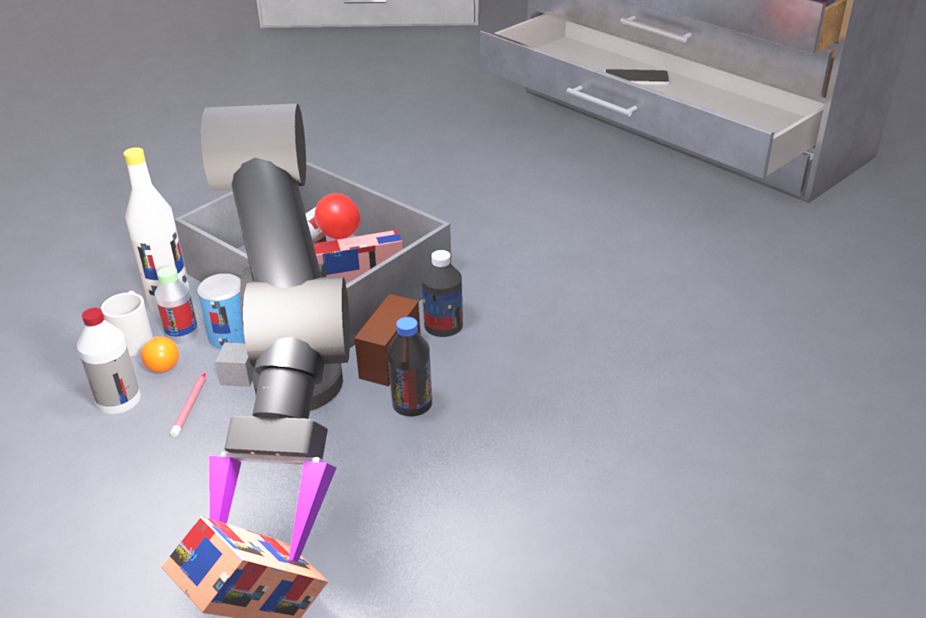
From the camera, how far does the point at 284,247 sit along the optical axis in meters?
1.190

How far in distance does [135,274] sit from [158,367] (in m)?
0.330

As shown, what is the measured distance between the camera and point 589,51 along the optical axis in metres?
2.345

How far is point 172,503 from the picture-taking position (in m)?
1.364

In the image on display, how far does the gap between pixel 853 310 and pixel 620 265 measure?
415 millimetres

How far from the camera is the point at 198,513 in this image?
1348 mm

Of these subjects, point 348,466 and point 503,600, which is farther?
point 348,466

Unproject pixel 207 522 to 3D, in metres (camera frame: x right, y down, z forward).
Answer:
(-0.273, 0.228, 1.038)

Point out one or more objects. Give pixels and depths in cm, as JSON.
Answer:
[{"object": "mug", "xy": [129, 319], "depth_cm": 159.1}, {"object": "can", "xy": [222, 309], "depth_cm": 158.7}]

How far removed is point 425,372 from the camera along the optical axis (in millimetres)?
1459

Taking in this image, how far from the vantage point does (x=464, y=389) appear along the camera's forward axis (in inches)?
60.87

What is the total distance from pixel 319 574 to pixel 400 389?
36.5 centimetres

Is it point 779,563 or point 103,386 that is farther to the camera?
point 103,386

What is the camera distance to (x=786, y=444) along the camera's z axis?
4.701 ft

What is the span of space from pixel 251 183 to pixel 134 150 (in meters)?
0.468

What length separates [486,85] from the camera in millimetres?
2495

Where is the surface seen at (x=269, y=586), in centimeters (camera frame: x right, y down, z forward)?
(-21.4, 30.7, 107.3)

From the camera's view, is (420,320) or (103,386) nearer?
(103,386)
